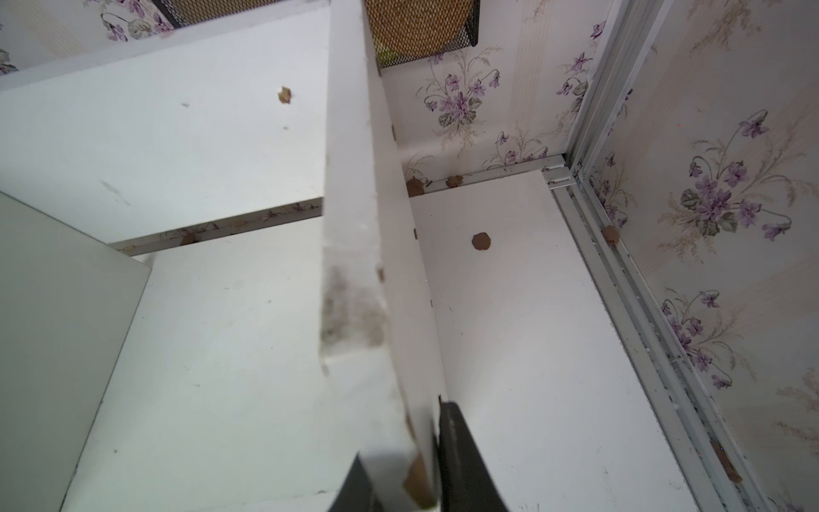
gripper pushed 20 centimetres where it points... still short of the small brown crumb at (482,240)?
yes
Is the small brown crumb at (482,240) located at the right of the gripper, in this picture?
yes
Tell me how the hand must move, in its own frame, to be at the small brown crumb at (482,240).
right by 11.0 centimetres, down by 9.8 centimetres and forward by 35.9 centimetres
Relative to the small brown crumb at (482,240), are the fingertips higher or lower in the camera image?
lower
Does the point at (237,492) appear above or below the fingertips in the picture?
below
